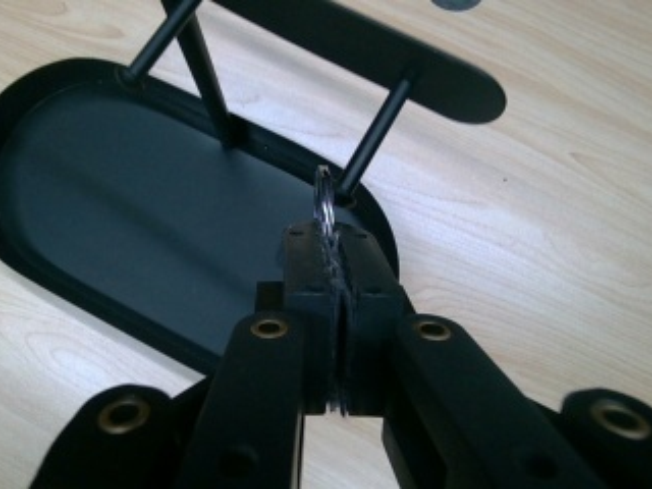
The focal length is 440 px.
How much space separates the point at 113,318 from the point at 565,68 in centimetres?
36.8

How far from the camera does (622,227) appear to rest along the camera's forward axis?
321mm

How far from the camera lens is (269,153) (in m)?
0.305

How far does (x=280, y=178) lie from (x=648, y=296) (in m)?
0.261

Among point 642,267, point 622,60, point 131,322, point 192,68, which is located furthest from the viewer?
point 622,60

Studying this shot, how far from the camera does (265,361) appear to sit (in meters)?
0.066

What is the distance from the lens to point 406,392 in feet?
0.231

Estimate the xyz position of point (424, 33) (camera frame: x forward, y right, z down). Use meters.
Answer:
(0.334, 0.072, -0.157)

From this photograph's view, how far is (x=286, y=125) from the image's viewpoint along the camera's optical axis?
0.318 metres

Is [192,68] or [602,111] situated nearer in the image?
[192,68]

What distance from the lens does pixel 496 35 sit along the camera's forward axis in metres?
0.338

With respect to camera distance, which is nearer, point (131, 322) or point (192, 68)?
point (192, 68)

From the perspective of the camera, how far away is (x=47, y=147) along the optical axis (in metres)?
0.302

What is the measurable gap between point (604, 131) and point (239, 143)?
259mm

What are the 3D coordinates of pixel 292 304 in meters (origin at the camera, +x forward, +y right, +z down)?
(0.081, -0.006, 0.011)

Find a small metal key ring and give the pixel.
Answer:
[324, 206]

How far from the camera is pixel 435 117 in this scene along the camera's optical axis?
1.066 feet

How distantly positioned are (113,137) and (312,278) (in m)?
0.279
